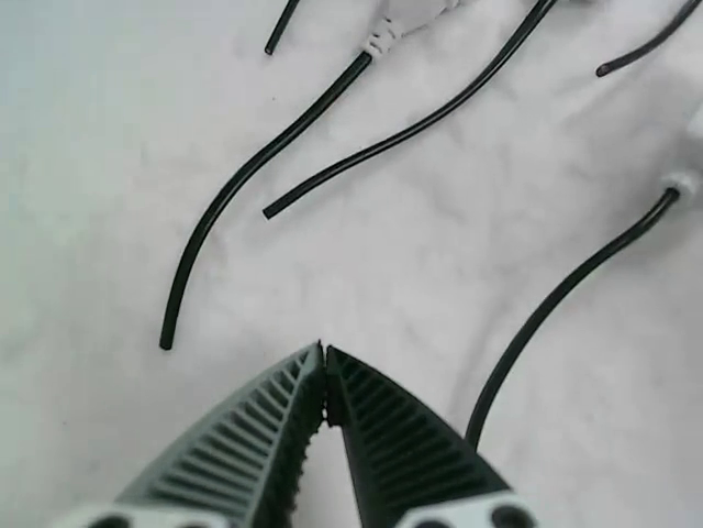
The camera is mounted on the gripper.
(1) What depth would a depth sensor at the camera report for point (38, 505)? Use a full sentence.
Solution: The z-distance from the camera to point (38, 505) is 14.6cm.
(2) What distance is point (247, 35) from the camera at? Use a full sentence.
Solution: Point (247, 35) is at a depth of 17.0cm.
(3) How far is point (191, 101) from where the picture was taken? Use a full sentence.
Solution: The distance from the camera to point (191, 101) comes out to 16.8cm.
